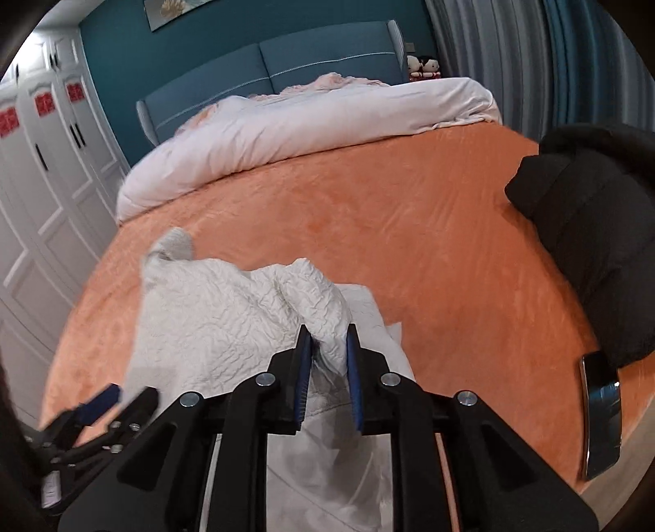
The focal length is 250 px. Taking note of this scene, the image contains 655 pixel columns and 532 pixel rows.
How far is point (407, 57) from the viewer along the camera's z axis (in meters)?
1.212

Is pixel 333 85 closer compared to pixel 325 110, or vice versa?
pixel 325 110

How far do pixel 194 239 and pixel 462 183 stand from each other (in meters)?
0.632

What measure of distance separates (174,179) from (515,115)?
173.6 cm

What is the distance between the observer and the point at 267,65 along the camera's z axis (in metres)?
1.183

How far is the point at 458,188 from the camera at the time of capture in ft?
1.470

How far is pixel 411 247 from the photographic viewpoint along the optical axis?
14.49 inches

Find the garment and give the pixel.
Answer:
[228,314]

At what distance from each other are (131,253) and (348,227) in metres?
0.701

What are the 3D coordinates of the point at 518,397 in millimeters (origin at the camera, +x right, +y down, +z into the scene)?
(202, 138, 182)

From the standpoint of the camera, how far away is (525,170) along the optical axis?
1.026 feet

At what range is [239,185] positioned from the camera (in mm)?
711

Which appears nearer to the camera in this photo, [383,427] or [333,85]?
[383,427]

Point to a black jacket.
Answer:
(593, 229)

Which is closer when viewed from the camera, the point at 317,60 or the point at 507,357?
the point at 507,357

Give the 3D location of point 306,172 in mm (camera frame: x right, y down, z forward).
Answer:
(-57, -250, 642)

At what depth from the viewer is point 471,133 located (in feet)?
2.114

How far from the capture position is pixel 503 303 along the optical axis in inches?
10.36

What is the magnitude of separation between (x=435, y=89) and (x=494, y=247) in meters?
0.667
